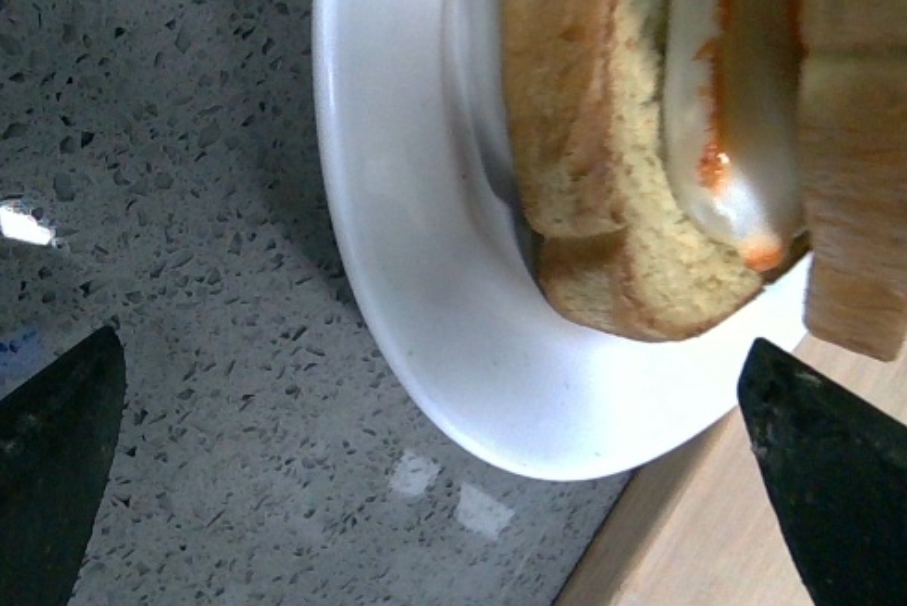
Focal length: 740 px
- the plate near column 552, row 399 alignment move from the gripper's centerline (meters; count right and down as positive): +0.026, +0.032
- the cutting board near column 687, row 575 alignment move from the gripper's centerline (meters; use signs: + is right and down): +0.097, +0.151
- forward gap from the gripper tips along the approach axis to the cutting board near column 687, row 575 (meters): 0.071
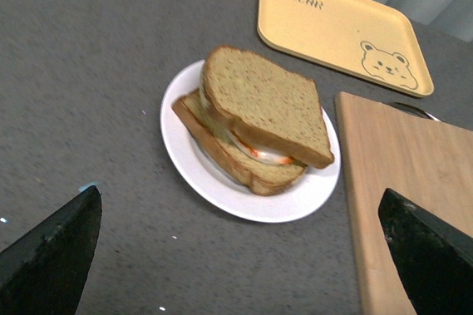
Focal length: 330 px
- the plate near column 288, row 205 alignment move from the gripper's centerline (meters; positive means right and down): +0.068, +0.143
- forward gap from the gripper tips along the approach axis to the cutting board near column 420, row 157 (meters): 0.274
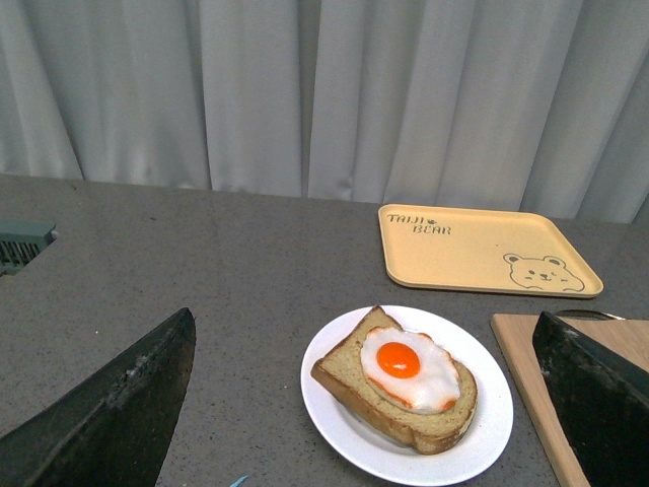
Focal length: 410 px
- the plate near column 366, row 446 alignment move from the gripper's centerline (meters; use signs: + is right and down): +0.025, +0.241
- forward gap from the gripper tips along the approach axis to the plate near column 366, row 446 (meters): 0.128
